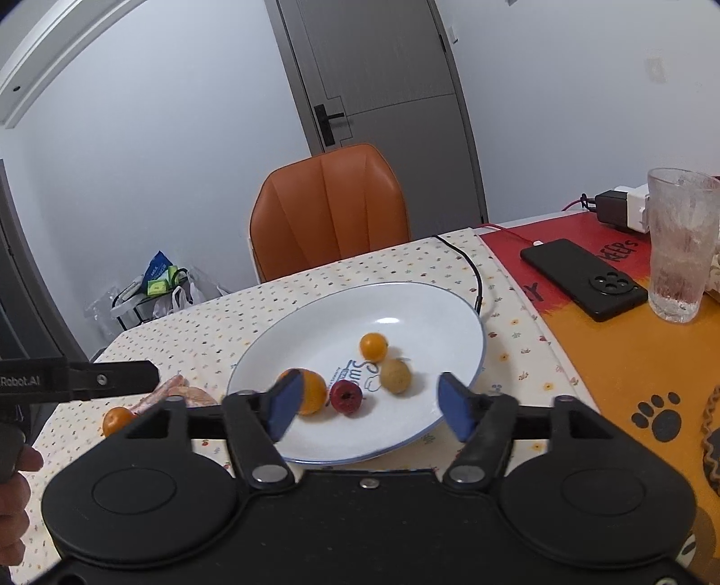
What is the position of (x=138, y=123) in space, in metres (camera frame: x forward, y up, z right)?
(1.503, 1.071, -1.433)

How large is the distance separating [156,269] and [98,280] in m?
0.71

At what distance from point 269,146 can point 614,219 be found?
1.75 meters

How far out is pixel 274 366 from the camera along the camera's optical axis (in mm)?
297

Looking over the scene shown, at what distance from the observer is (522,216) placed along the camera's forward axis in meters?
1.39

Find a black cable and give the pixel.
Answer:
[479,280]

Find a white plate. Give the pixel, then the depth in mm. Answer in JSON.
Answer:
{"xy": [441, 315], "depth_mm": 282}

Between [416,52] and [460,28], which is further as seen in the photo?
[416,52]

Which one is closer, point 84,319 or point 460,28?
point 460,28

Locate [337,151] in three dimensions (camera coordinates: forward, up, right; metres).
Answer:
(0.980, 0.453, -0.101)

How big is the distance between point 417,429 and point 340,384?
0.08 meters

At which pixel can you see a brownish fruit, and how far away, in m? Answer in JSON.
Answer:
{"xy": [395, 375], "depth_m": 0.240}

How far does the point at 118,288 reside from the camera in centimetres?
199.0

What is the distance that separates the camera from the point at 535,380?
21.5 cm

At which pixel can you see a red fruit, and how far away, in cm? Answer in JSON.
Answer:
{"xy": [345, 397], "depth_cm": 23.7}

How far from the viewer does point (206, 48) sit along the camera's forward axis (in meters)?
1.35

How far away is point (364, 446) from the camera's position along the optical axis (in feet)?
0.68

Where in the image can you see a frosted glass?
(680, 248)

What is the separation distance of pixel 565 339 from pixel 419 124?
171.0 centimetres

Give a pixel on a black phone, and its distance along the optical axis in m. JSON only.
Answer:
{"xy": [585, 279], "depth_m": 0.294}

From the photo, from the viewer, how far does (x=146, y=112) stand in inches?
58.27

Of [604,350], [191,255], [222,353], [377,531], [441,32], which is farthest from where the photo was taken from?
[191,255]

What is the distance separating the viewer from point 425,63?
1480mm
